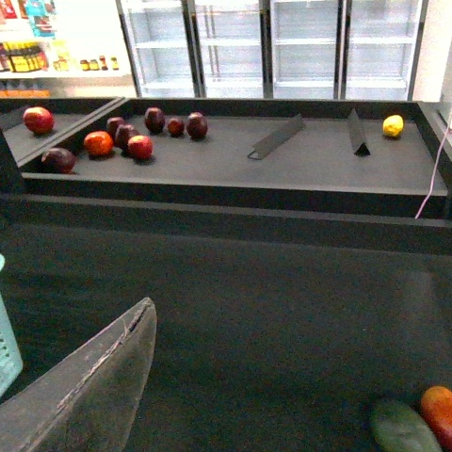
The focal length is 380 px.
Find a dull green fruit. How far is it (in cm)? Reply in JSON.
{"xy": [401, 428], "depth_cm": 44.3}
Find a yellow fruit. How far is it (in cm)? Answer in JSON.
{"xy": [392, 125], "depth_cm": 140.5}
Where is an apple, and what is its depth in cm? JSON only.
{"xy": [139, 147], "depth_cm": 125.3}
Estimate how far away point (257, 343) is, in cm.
61.1
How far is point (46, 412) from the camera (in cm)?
6.1
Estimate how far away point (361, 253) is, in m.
0.799
